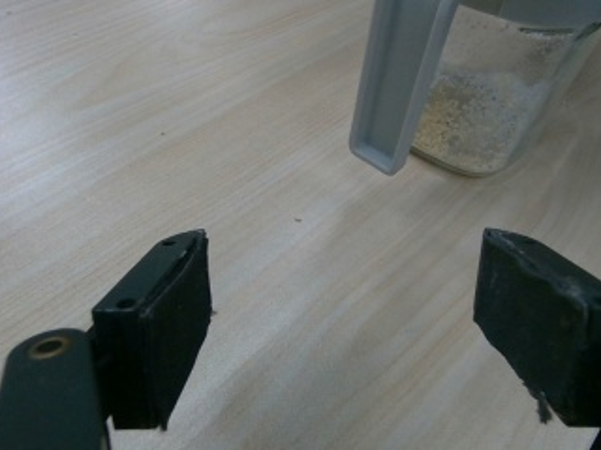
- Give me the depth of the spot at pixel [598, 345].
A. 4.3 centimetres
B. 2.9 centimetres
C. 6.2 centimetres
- C.
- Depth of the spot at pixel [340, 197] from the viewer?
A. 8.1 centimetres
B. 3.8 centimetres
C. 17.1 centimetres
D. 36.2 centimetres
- C.
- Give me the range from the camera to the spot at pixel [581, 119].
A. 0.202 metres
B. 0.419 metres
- A.
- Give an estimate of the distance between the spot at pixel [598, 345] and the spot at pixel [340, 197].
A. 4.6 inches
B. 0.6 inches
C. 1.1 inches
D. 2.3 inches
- A.
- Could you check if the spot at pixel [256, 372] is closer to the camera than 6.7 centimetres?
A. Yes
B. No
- B.
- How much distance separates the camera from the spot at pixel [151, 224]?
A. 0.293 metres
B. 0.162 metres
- B.
